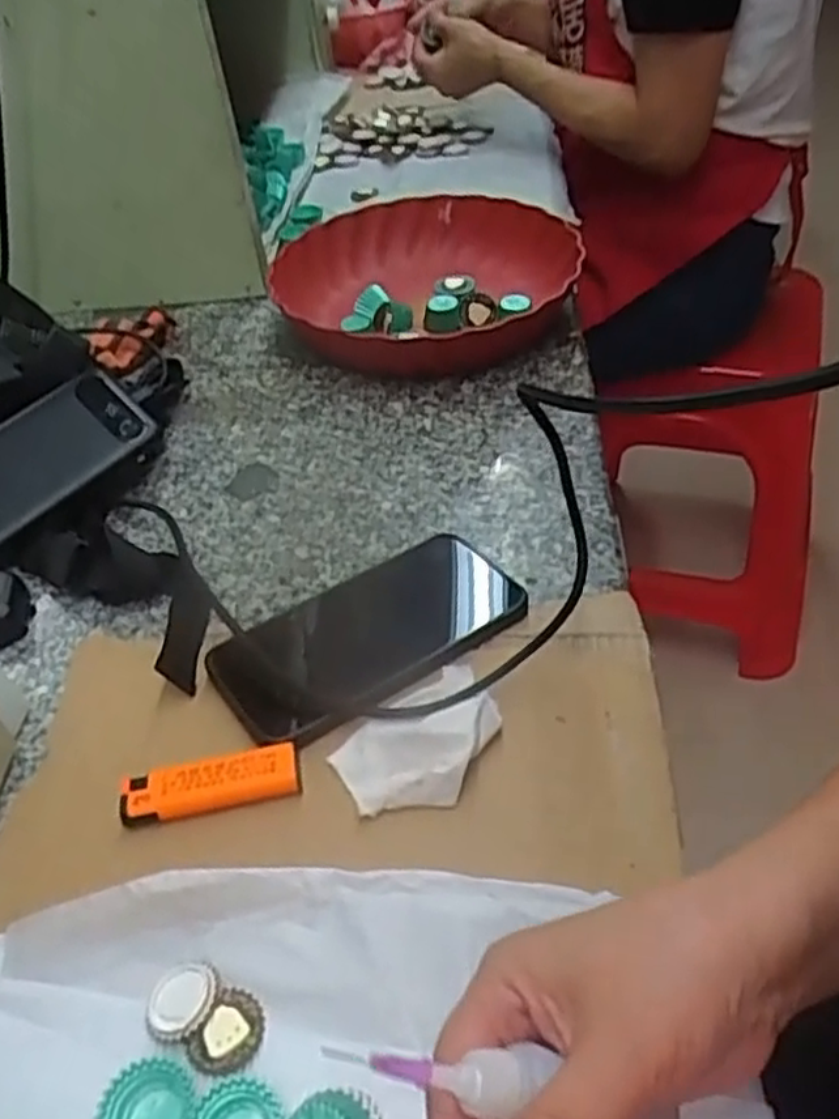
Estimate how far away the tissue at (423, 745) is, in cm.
41.4
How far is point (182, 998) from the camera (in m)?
0.333
